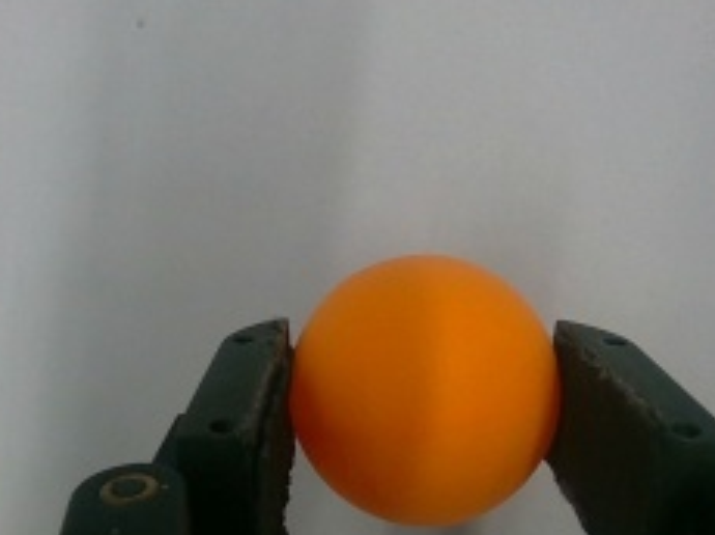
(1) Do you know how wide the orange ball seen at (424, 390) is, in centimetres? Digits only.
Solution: 3.5
